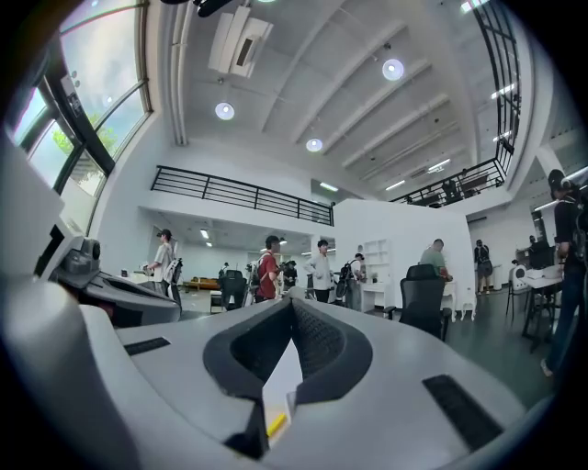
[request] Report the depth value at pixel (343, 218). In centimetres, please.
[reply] about 463.3 centimetres
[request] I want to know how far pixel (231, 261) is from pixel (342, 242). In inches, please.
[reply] about 225.2 inches
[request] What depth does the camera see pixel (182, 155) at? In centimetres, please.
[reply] about 326.0 centimetres
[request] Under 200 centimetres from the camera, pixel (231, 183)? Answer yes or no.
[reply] no
